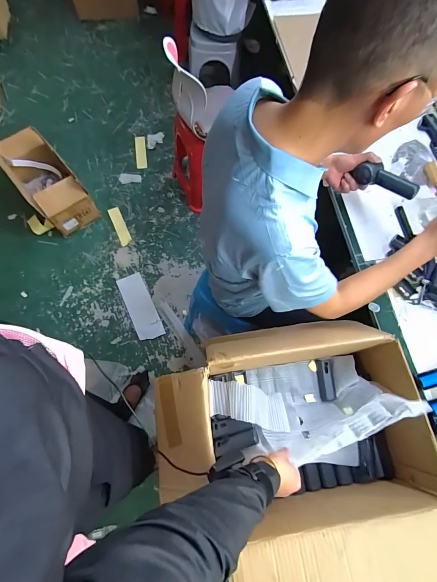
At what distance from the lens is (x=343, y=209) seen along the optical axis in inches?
35.40

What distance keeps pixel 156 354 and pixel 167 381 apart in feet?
2.49

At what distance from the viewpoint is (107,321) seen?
1452mm

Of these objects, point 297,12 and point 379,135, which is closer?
point 379,135

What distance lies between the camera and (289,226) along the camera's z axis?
0.48m

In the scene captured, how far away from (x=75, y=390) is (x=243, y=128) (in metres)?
0.50

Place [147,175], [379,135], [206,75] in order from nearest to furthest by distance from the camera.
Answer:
[379,135], [147,175], [206,75]

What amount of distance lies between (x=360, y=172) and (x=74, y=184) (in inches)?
51.48

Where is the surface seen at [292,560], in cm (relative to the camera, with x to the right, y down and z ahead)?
(12.6, 45.5, 49.3)

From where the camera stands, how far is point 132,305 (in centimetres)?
149.1

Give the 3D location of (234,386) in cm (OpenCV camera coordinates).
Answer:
(4.0, 23.3, 71.2)

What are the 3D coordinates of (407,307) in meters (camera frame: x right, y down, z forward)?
(0.484, 0.043, 0.744)

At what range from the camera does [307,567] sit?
1.603ft

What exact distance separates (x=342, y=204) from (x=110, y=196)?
137.4 cm

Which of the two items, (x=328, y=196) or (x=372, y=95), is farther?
(x=328, y=196)

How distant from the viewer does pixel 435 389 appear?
66.0 centimetres

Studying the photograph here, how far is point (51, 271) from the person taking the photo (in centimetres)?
154.8

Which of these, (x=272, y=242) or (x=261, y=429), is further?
(x=261, y=429)

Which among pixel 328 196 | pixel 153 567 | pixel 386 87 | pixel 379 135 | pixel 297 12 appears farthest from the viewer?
pixel 297 12

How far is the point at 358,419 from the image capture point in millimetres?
593

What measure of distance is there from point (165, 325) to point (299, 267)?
1048 millimetres

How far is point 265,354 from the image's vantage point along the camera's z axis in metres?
0.62

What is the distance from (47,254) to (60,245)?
0.08m
